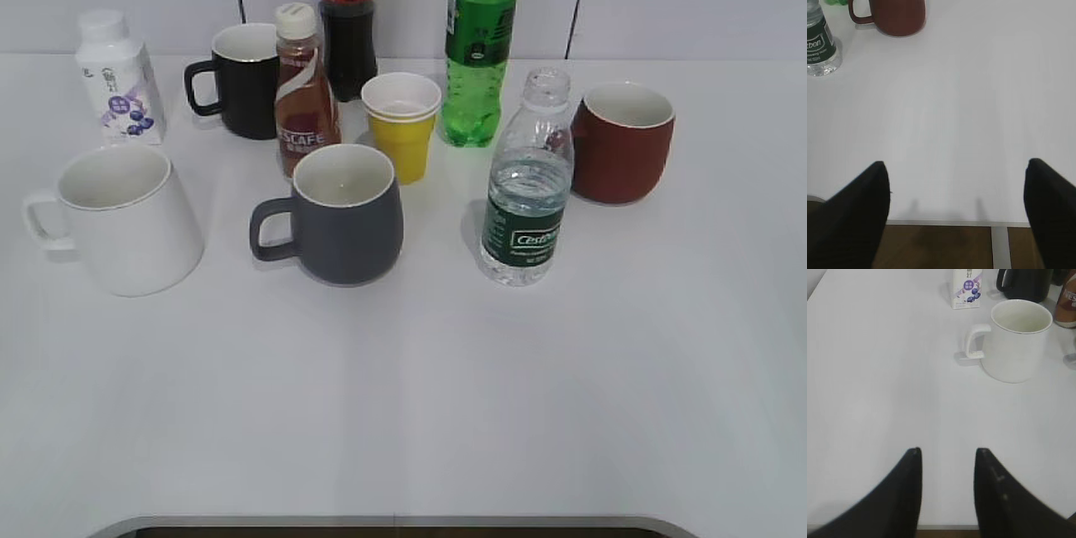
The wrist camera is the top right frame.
[request] What is the two-direction offset between the gripper axis and the red-brown mug at (893, 15)? Answer in centimeters. No need to be exact.
[reply] left by 9, up by 5
[request] How far in front of the tool tip does the red-brown mug at (893, 15) sit along the gripper's pointing direction, ignoring sideways offset? Answer in centimeters. No need to be exact.
[reply] 34
